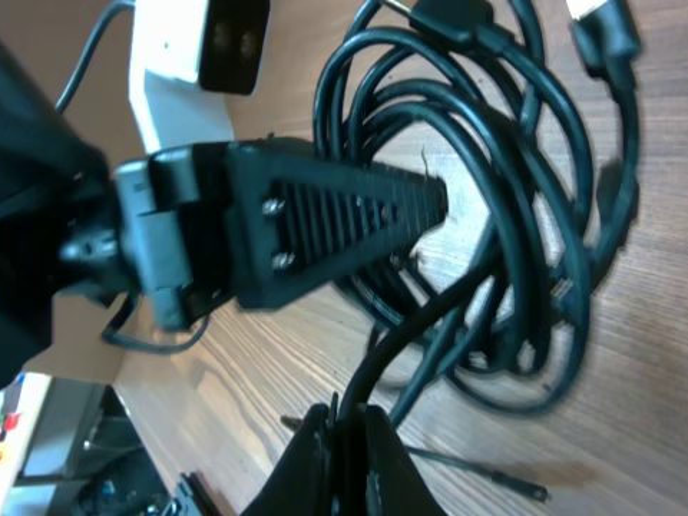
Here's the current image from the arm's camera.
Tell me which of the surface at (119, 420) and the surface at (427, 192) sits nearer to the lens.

the surface at (427, 192)

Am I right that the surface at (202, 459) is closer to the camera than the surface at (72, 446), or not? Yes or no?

yes

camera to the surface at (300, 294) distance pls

0.176 m

